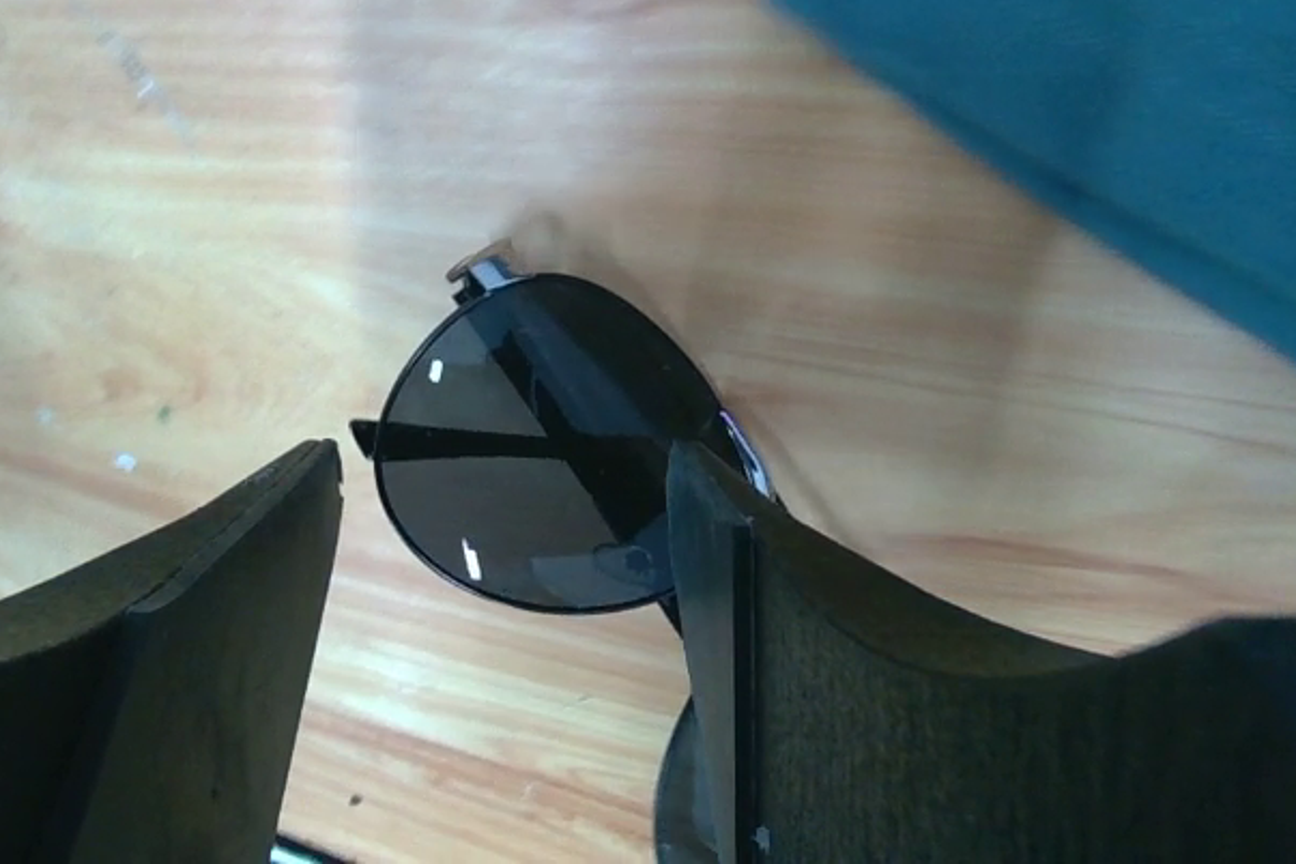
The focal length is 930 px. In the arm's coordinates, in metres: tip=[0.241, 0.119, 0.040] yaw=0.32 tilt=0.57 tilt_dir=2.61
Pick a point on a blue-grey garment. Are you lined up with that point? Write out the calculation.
Blue-grey garment: pixel (1150, 3)
Spot straight below the gripper: (522, 438)
Offset right in the picture ≈ 0.075 m
Offset up in the picture ≈ 0.072 m
Picture right, in the arm's axes = (cos(yaw), sin(yaw)) = (cos(0.32), sin(0.32)) = (0.949, 0.315)
Picture up, in the arm's axes = (-sin(yaw), cos(yaw)) = (-0.315, 0.949)
Move = offset right × picture right + offset up × picture up = 0.075 × (0.949, 0.315) + 0.072 × (-0.315, 0.949) = (0.048, 0.092) m
Goal = tip + move = (0.241, 0.119) + (0.048, 0.092) = (0.289, 0.211) m
Length of the move = √(0.048² + 0.092²) = 0.104 m
Lined up (within 0.02 m)? 0.104 ≥ 0.02, so no
